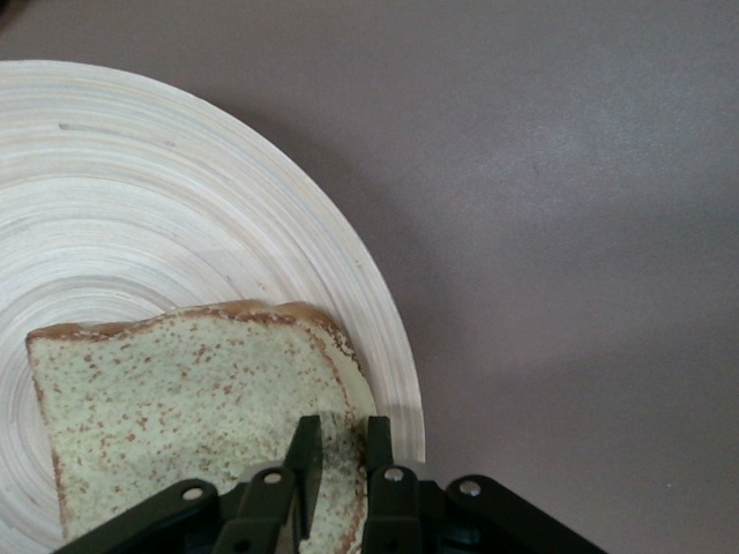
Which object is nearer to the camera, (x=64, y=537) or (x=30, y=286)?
(x=64, y=537)

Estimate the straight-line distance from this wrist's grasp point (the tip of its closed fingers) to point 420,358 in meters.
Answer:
0.059

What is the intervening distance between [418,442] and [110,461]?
4.45 inches

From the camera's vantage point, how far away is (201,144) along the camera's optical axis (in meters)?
0.167

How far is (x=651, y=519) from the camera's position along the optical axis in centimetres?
20.4

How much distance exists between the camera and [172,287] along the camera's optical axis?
19.0cm

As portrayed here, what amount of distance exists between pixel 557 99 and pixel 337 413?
0.533ft

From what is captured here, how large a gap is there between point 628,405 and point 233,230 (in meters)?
0.189

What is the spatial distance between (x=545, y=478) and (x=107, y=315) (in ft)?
0.695

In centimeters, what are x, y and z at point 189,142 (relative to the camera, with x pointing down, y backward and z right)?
(-5.2, -16.8, -6.9)

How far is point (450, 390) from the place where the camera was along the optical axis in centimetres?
20.6

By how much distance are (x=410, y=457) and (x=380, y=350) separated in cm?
4.1

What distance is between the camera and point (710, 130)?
0.193m

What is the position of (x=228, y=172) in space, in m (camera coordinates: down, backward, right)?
(-0.040, -0.169, -0.055)

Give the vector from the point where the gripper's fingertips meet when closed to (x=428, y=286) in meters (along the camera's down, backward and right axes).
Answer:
(-0.056, -0.041, 0.037)

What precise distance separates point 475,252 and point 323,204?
78 mm

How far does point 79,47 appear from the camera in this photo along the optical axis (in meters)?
0.209

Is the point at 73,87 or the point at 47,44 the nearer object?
the point at 73,87

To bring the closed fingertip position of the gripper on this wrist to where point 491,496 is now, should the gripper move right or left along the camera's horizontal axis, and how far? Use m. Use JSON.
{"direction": "right", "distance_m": 0.039}

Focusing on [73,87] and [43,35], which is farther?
[43,35]

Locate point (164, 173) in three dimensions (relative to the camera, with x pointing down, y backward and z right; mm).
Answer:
(-42, -175, -82)

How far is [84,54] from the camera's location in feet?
0.685

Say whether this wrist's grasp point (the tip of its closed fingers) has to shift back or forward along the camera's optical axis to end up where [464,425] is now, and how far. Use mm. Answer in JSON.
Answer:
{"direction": "forward", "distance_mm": 43}

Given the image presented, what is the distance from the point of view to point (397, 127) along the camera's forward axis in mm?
201

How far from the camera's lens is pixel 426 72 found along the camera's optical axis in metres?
0.199
